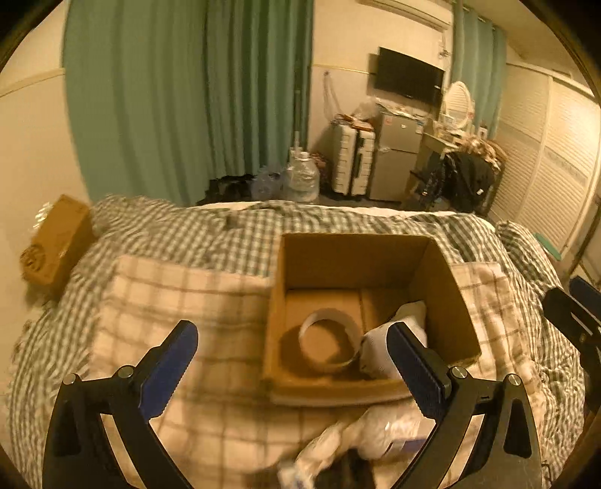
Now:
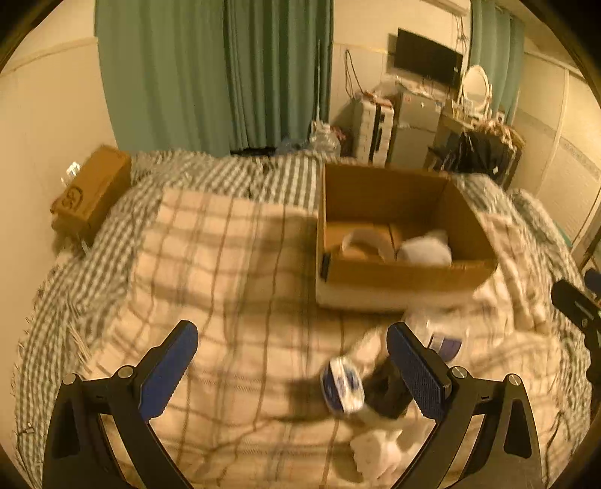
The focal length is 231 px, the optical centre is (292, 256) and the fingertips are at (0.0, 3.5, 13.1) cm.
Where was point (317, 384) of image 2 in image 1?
[274, 474]
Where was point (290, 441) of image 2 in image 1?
out of view
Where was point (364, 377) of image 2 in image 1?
[320, 471]
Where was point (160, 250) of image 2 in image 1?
[116, 328]
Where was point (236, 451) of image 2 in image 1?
out of view
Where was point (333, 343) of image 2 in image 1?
[291, 436]
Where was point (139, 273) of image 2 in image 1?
[99, 352]
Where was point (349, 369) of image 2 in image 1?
[298, 479]
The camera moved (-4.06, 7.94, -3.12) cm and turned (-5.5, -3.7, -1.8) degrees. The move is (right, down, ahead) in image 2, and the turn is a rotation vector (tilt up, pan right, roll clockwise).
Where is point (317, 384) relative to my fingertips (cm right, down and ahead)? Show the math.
In image 1: (274, 474)
Lens distortion: too large to triangulate
Estimated depth ≈ 21.7 cm
Right of the camera ≈ 2.7 cm
Down from the camera ≈ 13.5 cm
From the fingertips = (right, down, depth) − fingertips = (2.7, 13.5, 21.7) − (0.0, 3.5, 13.1) = (2.7, 10.0, 8.6) cm
Between the fingers? no
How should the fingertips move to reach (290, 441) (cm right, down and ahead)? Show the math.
In image 1: out of view, so can't triangulate
Estimated depth ≈ 16.9 cm
Right of the camera ≈ -0.2 cm
Down from the camera ≈ 17.7 cm
From the fingertips = (right, down, depth) − fingertips = (-0.2, 17.7, 16.9) − (0.0, 3.5, 13.1) = (-0.2, 14.2, 3.8) cm
Between the fingers? no
